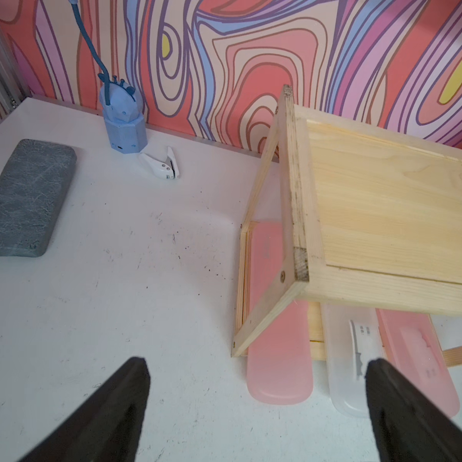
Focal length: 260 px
Input: How much does the wrist need to advance for the fingertips to be even with the pink case at [280, 360]? In m, please.
Output: around 0.14 metres
Input: does the gripper need to shift right to line up with the pink case at [280, 360]
Output: yes
